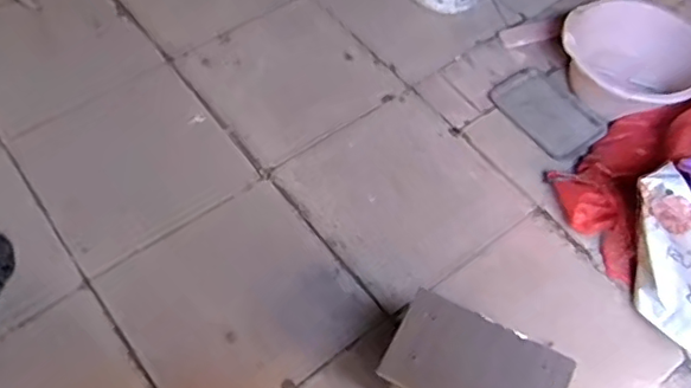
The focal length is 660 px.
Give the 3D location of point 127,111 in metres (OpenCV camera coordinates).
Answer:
(-0.638, -0.241, 1.967)

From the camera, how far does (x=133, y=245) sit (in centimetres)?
173.7

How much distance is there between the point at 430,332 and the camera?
1357 millimetres

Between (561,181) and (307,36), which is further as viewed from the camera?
(307,36)

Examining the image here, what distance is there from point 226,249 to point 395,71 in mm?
813

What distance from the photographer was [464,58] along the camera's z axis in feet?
7.043

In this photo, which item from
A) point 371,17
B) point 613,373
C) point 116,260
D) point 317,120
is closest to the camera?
point 613,373

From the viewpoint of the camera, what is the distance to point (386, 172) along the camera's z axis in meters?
1.858

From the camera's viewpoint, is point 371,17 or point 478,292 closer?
point 478,292

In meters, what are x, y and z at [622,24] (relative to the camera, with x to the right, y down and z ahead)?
(0.857, -0.526, 2.014)

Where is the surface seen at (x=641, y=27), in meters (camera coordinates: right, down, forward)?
(0.911, -0.512, 2.002)

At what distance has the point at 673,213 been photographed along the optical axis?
1426mm

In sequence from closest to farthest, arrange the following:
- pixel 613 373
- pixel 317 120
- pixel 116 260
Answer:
pixel 613 373
pixel 116 260
pixel 317 120

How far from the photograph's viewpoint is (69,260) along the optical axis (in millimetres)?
1695

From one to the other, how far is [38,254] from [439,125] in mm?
1129

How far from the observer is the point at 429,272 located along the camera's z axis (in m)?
1.696

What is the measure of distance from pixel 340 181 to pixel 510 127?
52.5cm

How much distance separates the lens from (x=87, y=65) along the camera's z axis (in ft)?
6.740

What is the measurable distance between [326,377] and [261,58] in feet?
3.349

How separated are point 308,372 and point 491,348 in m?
0.441

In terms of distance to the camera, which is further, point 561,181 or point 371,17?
point 371,17

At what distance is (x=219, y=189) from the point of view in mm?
1836

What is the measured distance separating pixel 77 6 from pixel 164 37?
0.307 metres
